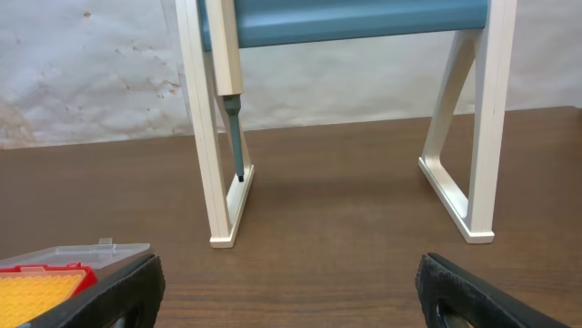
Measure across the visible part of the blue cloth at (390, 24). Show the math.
Actual span ≈ 21.8 cm
Edges: (237, 24), (484, 24)
Span in the image = 484 - 237 = 247 px
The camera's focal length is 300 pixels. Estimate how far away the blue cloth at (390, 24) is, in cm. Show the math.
Distance from the camera = focal length × actual span / span in the image = 300 × 21.8 / 247 = 26.5 cm
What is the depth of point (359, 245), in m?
0.326
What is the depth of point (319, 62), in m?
0.564
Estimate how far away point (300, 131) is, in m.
0.593
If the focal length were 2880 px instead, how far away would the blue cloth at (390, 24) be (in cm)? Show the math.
Distance from the camera = focal length × actual span / span in the image = 2880 × 21.8 / 247 = 254.2 cm
